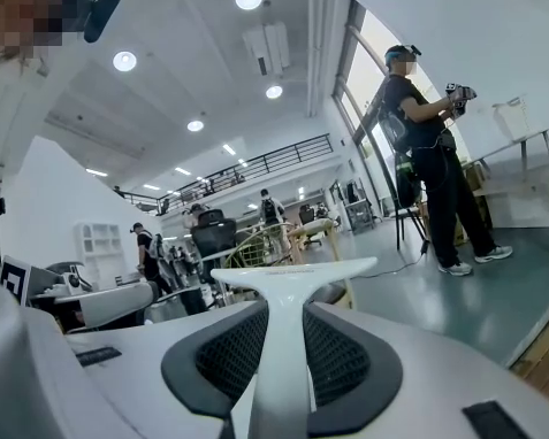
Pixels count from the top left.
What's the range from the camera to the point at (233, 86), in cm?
Seen from the camera, the point at (233, 86) lies at a depth of 460.4 cm.
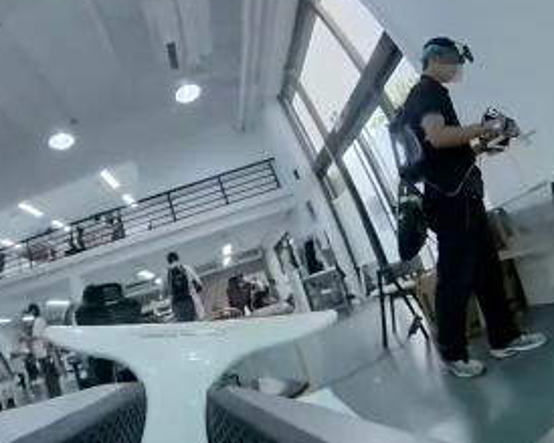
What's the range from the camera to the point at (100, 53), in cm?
Seen from the camera, the point at (100, 53) lies at a depth of 442.3 cm.
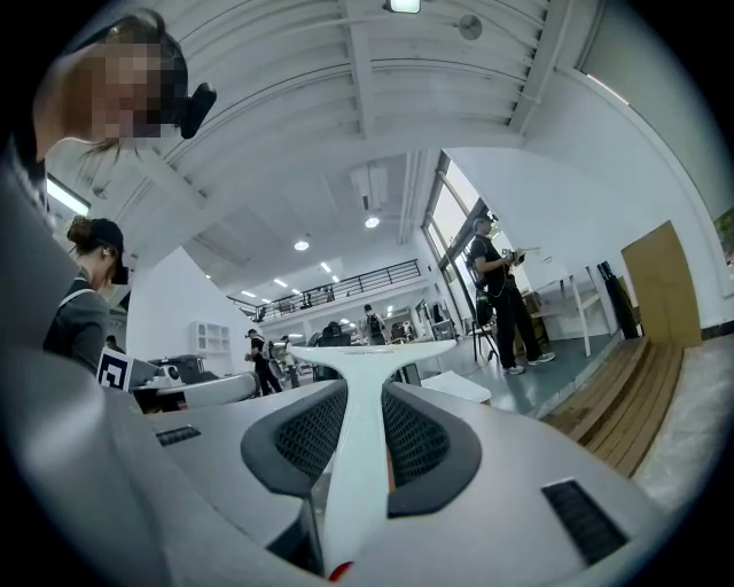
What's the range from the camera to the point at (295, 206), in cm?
Seen from the camera, the point at (295, 206) lies at a depth of 525.5 cm.
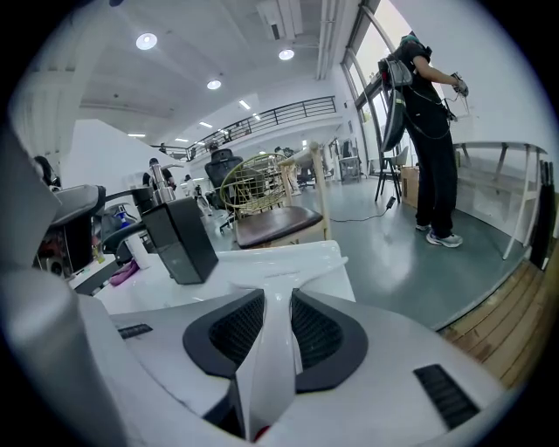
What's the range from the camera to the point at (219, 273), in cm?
Seen from the camera, the point at (219, 273) lies at a depth of 20.1 cm.
